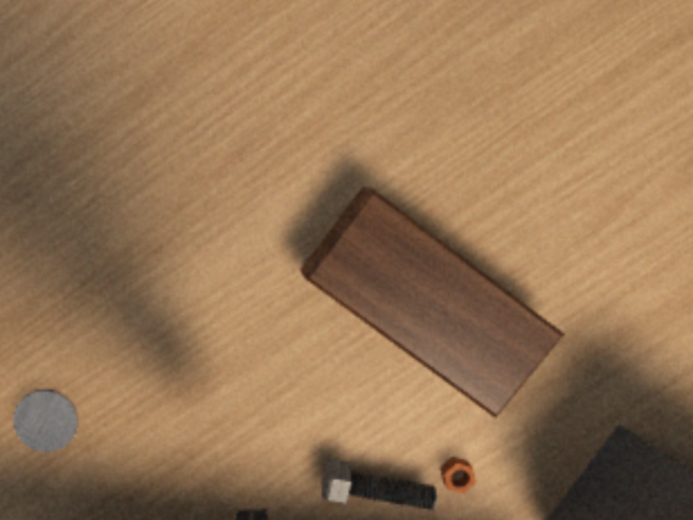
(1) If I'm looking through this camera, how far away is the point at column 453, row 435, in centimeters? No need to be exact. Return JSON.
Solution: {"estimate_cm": 21}
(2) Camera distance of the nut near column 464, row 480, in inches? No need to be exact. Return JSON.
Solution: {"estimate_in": 8}
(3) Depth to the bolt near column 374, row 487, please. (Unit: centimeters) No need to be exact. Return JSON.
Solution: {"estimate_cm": 20}
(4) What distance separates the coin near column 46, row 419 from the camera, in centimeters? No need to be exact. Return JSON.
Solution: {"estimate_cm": 19}
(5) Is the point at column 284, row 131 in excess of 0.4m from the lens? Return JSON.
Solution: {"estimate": false}
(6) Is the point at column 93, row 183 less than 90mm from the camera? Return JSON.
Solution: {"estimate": false}
